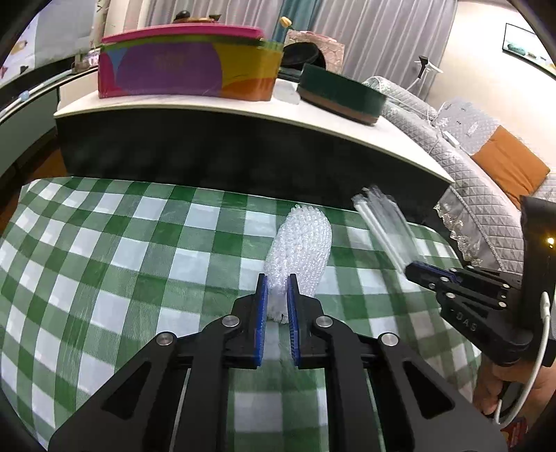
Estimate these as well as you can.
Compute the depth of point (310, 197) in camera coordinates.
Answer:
25.8 centimeters
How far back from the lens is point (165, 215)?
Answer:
19.6 centimeters
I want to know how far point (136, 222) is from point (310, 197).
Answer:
20.0 centimeters
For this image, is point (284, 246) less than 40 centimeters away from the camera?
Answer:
yes
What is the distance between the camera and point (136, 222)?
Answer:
18.1 centimeters
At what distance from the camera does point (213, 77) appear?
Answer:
17.9 centimeters
